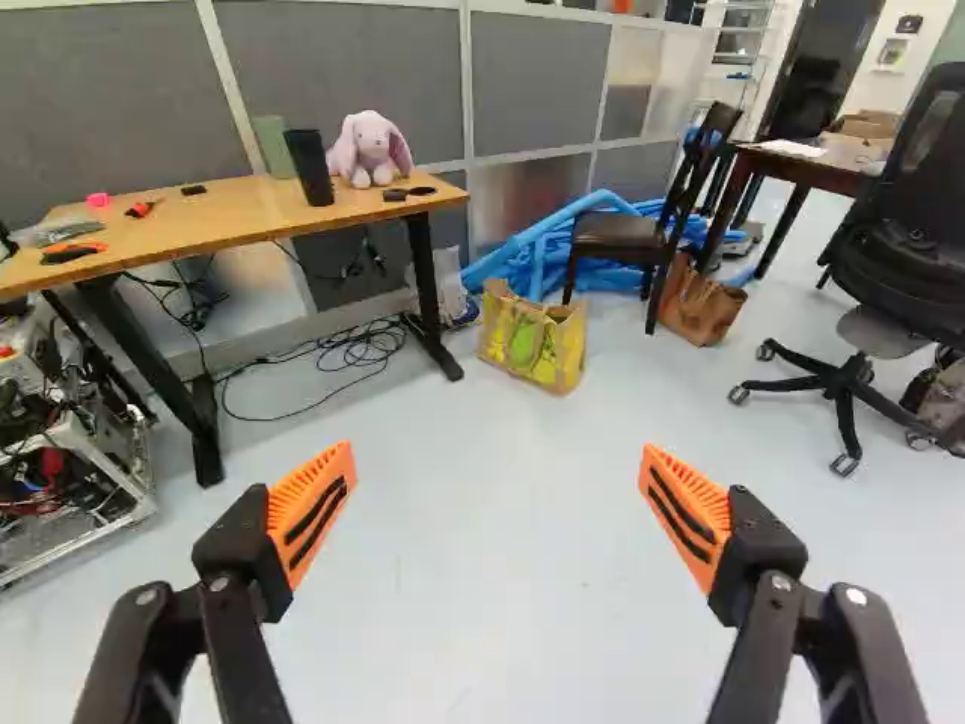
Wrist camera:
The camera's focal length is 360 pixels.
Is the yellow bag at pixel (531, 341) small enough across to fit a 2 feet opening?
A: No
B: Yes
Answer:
B
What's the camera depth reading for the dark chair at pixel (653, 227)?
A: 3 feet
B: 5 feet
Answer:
B
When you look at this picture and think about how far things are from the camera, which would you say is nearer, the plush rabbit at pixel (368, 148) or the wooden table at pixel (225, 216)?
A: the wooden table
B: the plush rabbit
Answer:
A
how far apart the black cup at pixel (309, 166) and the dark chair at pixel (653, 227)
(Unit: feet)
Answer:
5 feet.
